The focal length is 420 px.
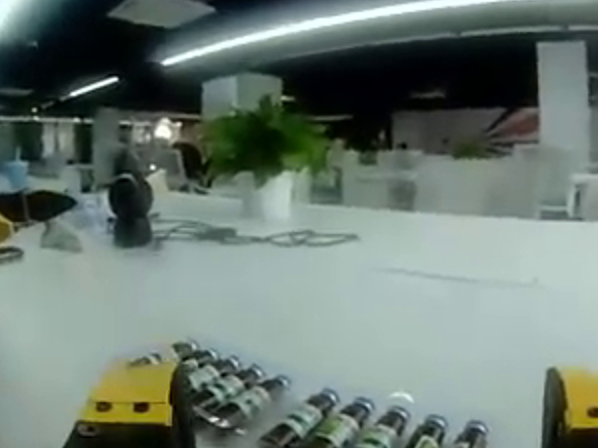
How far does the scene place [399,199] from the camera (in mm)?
3613

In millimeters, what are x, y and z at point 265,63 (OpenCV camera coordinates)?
(-480, -2021, 5088)

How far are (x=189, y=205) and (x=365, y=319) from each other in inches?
43.38

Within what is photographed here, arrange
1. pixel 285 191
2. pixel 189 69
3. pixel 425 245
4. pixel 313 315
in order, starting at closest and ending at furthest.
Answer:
pixel 313 315, pixel 425 245, pixel 285 191, pixel 189 69

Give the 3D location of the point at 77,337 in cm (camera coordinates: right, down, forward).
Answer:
(-22.3, 11.6, 36.8)

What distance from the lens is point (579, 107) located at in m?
3.688

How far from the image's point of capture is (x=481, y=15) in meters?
3.646

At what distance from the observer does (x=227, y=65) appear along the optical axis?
16.841ft

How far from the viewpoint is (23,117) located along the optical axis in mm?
5219

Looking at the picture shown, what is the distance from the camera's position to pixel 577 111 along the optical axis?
12.134ft

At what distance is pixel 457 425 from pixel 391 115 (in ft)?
16.431

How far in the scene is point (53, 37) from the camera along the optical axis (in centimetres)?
435.7

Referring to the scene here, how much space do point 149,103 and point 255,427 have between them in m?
5.865

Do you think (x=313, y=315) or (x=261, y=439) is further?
(x=313, y=315)

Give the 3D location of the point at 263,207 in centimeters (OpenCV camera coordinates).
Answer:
(-9.5, -4.4, 111.5)

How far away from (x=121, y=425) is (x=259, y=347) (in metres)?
0.306

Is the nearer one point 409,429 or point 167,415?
point 167,415

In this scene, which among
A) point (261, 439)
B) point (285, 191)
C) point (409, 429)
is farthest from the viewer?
point (285, 191)

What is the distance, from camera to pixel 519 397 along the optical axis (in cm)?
25.5

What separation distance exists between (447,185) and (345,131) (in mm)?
2750

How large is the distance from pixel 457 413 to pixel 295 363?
14.1 centimetres

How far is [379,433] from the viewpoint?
0.708ft

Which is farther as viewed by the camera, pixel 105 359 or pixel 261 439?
pixel 105 359
